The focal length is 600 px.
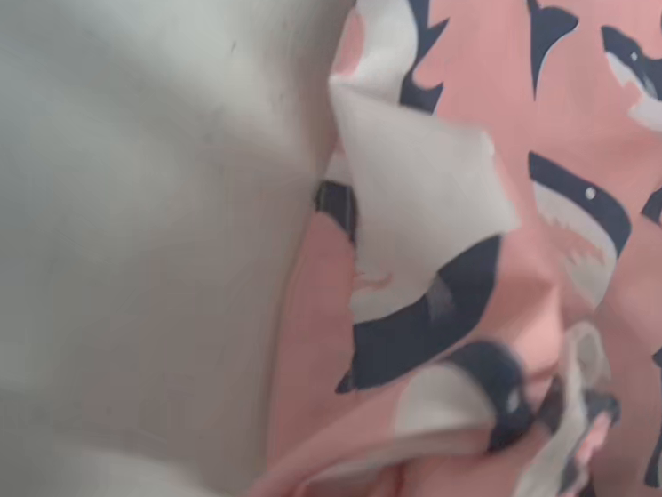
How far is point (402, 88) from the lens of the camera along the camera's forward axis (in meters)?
0.145

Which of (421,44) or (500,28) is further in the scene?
(500,28)

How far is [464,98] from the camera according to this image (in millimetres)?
167

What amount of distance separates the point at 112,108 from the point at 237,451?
78 millimetres

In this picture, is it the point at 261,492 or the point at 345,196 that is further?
the point at 345,196

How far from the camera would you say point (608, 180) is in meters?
0.223

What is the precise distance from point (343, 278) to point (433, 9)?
6.7 centimetres

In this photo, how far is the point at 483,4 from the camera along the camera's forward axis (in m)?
0.166

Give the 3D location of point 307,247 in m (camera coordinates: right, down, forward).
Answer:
(-0.005, 0.000, 0.154)

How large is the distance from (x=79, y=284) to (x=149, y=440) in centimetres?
3.5

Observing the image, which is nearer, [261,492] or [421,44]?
[261,492]

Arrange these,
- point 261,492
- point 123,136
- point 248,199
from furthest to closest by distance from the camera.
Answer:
1. point 248,199
2. point 123,136
3. point 261,492

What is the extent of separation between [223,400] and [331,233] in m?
0.045

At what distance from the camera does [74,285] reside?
0.126 metres

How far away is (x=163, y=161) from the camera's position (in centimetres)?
13.8

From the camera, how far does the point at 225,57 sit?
148mm

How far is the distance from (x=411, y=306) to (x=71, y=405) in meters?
0.069

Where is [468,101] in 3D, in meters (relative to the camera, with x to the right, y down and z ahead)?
(0.041, -0.039, 0.168)

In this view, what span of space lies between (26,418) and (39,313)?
0.059 feet

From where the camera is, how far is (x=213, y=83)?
14.7 cm

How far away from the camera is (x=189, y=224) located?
5.60 inches

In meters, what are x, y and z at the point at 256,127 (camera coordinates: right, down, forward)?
(-0.017, -0.028, 0.155)

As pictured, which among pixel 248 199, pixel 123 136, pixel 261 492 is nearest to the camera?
pixel 261 492
